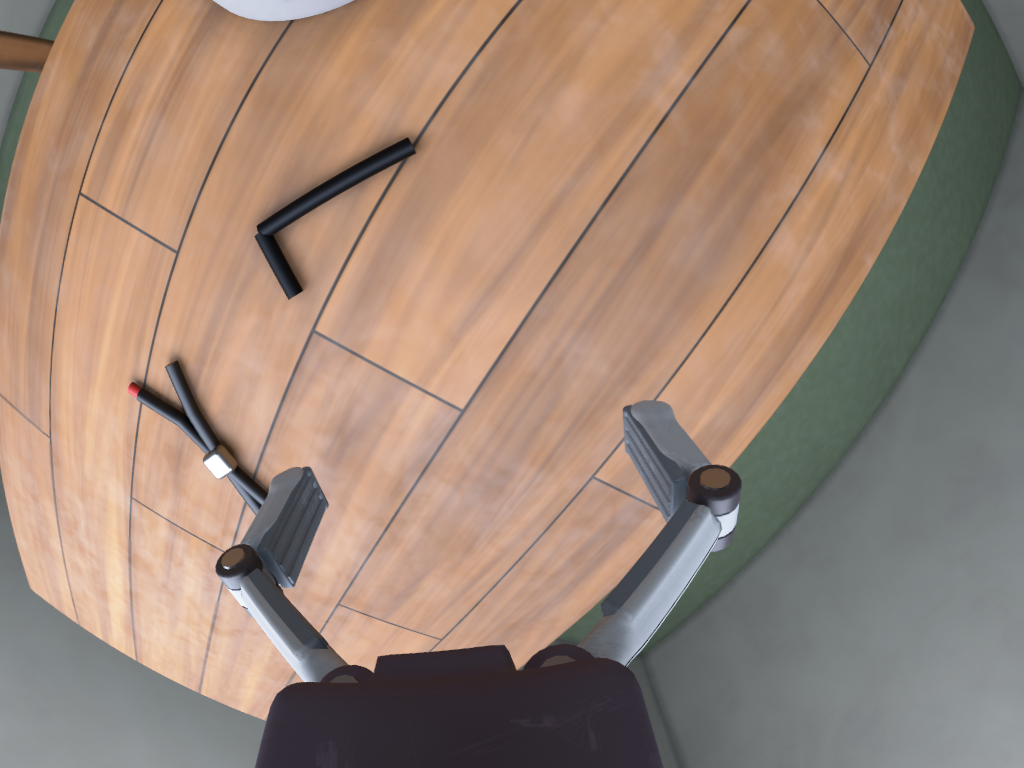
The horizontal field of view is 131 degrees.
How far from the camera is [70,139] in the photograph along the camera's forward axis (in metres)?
0.19

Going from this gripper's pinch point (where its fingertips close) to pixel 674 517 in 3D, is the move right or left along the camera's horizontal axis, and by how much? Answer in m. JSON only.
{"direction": "right", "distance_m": 0.045}

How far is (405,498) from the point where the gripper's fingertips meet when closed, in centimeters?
24.0

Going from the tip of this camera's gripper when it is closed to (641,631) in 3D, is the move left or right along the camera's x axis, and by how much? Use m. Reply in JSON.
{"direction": "right", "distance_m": 0.035}

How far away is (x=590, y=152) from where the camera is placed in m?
0.25

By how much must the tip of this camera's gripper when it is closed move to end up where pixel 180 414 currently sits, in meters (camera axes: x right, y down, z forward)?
(-0.248, 0.003, 0.159)

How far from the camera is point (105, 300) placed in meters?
0.25

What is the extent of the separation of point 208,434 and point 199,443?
0.043 ft

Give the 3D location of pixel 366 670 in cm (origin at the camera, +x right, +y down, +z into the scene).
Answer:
(-2.4, 4.6, 6.0)

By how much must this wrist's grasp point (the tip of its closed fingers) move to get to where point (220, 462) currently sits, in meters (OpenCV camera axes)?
(-0.214, 0.040, 0.168)

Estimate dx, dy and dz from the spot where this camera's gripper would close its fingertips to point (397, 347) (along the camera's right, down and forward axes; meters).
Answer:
(-0.063, -0.046, 0.166)

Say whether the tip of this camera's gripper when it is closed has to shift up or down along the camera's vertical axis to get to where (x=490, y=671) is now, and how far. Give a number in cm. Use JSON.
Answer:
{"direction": "down", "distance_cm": 1.8}

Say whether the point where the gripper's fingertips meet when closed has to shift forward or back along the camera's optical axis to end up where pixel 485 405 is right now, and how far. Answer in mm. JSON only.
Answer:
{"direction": "forward", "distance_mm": 190}

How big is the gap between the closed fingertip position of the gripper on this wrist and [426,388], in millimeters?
187

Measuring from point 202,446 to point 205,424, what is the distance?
1.9 centimetres

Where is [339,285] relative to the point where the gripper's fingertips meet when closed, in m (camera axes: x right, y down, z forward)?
(-0.098, -0.085, 0.144)

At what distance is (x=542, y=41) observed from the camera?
22.0 centimetres

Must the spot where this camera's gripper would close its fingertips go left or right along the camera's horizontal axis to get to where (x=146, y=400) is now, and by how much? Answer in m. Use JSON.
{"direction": "left", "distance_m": 0.277}

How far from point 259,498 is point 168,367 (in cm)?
12.8

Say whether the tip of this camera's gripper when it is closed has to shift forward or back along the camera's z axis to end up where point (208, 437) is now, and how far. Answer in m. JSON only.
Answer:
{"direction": "forward", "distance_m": 0.166}
